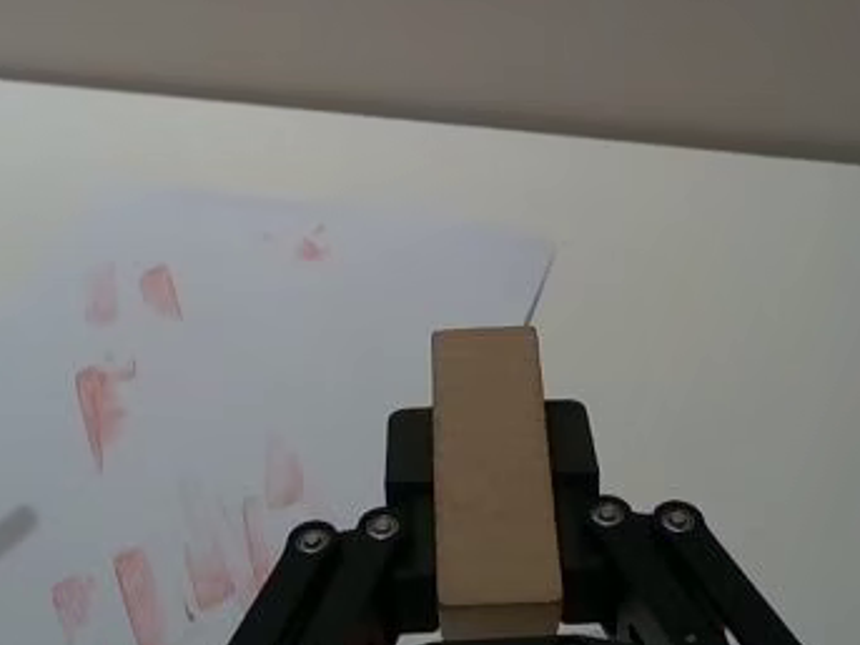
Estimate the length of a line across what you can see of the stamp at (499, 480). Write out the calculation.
Real size ≈ 1.7 cm
Opposite edges: (435, 483), (551, 479)
Size in pixels = √((551 − 435)² + (483 − 479)²) = 116 px
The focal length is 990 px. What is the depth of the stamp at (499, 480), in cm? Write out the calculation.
Depth = focal length × real size / size in pixels = 990 × 1.7 / 116 = 14.5 cm
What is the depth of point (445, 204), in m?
0.400
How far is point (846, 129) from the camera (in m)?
0.412
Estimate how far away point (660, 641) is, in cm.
12.3
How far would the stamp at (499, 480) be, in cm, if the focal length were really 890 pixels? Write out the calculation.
Depth = focal length × real size / size in pixels = 890 × 1.7 / 116 = 13.0 cm
